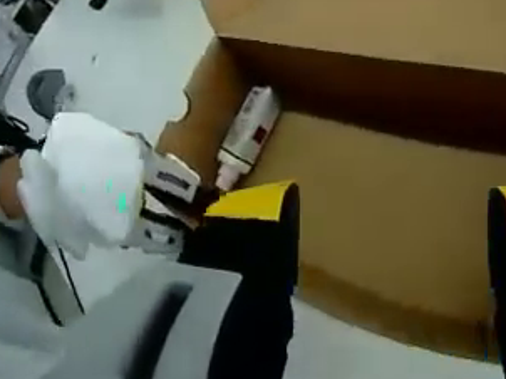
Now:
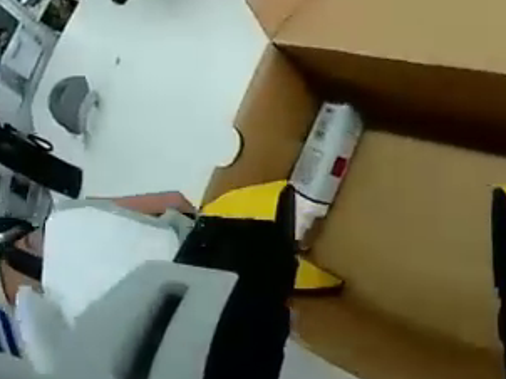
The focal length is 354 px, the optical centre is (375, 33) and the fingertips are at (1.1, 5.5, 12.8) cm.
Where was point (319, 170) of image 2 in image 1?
[244, 135]
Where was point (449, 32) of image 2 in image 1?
[349, 36]
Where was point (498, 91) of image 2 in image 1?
[382, 81]
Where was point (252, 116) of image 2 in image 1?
[198, 88]
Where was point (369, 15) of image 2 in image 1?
[292, 23]
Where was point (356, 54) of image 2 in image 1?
[279, 45]
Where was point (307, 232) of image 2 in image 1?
[231, 182]
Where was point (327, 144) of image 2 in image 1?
[252, 116]
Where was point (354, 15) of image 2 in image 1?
[280, 20]
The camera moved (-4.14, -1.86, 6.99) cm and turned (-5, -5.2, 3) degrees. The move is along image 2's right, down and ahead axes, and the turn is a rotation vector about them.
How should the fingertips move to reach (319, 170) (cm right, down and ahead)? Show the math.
In image 1: (244, 135)
Lens distortion: too large to triangulate
Depth by eye ~ 25.0 cm
Right of the camera ~ -4.2 cm
Down from the camera ~ 10.3 cm
From the fingertips = (right, down, depth) - fingertips = (-4.2, 10.3, 25.0) - (1.1, 5.5, 12.8) = (-5.3, 4.8, 12.2) cm
Between the fingers? no
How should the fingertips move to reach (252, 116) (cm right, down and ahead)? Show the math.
In image 1: (198, 88)
Lens distortion: too large to triangulate
Depth by eye ~ 23.4 cm
Right of the camera ~ -8.7 cm
Down from the camera ~ 5.9 cm
From the fingertips = (right, down, depth) - fingertips = (-8.7, 5.9, 23.4) - (1.1, 5.5, 12.8) = (-9.8, 0.4, 10.6) cm
Between the fingers? no
